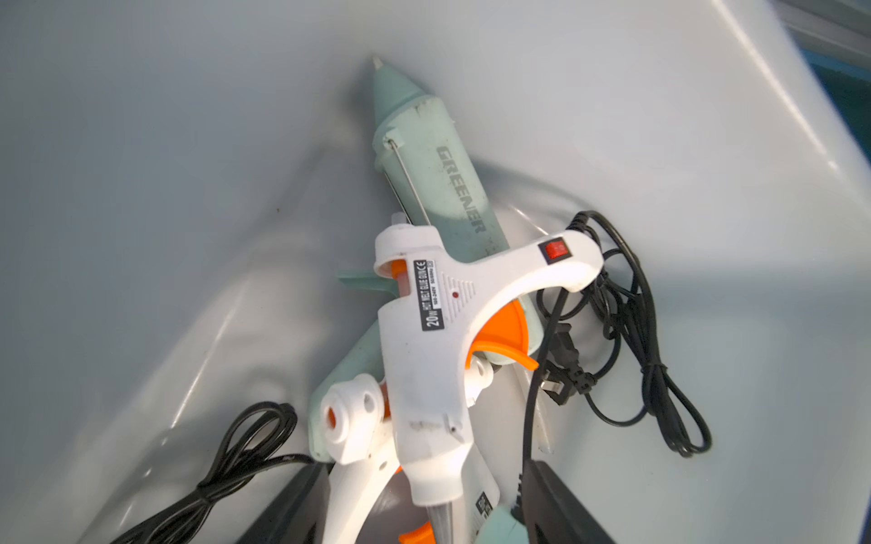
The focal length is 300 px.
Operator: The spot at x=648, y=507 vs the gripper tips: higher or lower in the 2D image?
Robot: In the 2D image, the spot at x=648, y=507 appears lower than the gripper tips.
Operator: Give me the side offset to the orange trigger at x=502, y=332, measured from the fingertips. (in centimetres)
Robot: Looks like 3.3 cm right.
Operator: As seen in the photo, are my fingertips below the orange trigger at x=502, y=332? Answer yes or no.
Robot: Yes.
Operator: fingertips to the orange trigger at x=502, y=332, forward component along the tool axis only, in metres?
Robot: Still 0.056 m.
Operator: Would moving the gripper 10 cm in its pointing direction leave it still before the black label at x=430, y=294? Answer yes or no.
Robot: no
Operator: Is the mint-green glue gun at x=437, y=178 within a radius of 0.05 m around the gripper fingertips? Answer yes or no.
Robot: no
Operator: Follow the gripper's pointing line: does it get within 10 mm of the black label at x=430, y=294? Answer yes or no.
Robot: no
